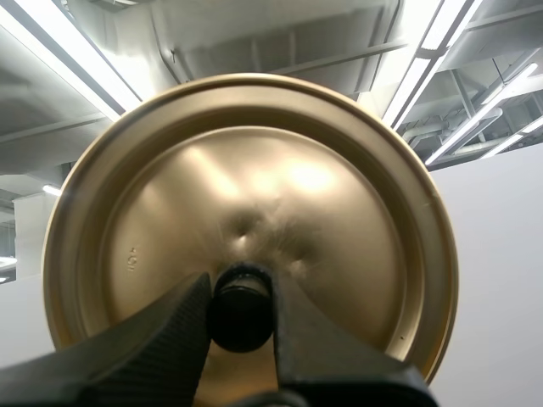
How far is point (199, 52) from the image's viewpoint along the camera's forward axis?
1.975 meters

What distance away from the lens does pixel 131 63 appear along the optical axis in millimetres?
1979

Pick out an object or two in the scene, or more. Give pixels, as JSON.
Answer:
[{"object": "gold lid", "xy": [254, 187]}]

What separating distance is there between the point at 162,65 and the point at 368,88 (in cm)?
155.4

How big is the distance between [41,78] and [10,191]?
7.129 feet

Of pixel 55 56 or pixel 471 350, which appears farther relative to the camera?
pixel 55 56

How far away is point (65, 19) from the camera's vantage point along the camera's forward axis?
1.330 metres

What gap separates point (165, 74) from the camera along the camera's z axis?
2.066 metres

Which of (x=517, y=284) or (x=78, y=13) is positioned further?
(x=78, y=13)

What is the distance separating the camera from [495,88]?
11.614ft

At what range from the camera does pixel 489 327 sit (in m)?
0.396

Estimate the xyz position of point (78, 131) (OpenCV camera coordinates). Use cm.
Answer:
(-142.1, -50.7, 233.5)

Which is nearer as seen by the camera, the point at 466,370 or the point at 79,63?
the point at 466,370

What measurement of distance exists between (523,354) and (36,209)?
14.012 ft

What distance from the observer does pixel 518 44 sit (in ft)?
8.041

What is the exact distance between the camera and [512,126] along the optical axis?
441.5 centimetres

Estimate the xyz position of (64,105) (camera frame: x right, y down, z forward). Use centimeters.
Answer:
(-135.2, -61.7, 206.9)

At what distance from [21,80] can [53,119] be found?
36.7 centimetres
